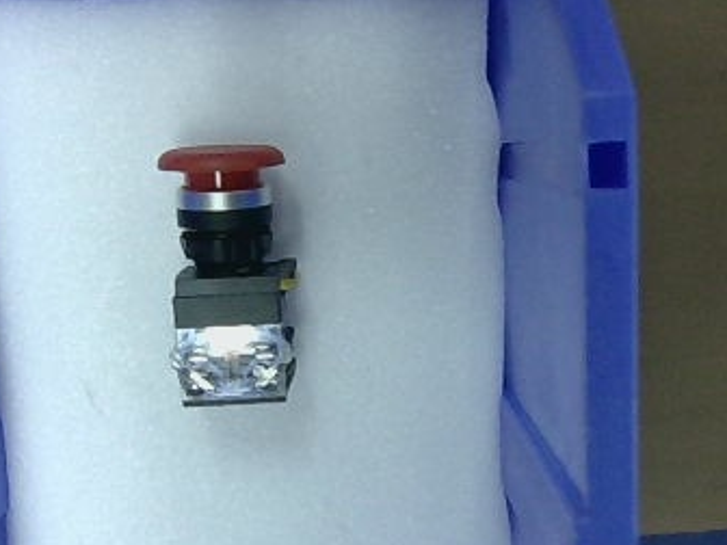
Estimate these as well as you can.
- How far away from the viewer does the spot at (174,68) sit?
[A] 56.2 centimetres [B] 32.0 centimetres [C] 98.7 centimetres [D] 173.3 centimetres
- B
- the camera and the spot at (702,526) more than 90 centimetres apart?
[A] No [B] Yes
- A
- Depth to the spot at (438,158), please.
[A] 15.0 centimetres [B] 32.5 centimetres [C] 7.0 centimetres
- B
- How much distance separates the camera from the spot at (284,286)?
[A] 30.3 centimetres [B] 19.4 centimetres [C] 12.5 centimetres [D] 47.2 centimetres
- A
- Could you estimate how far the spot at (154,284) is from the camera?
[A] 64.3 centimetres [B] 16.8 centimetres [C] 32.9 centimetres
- C
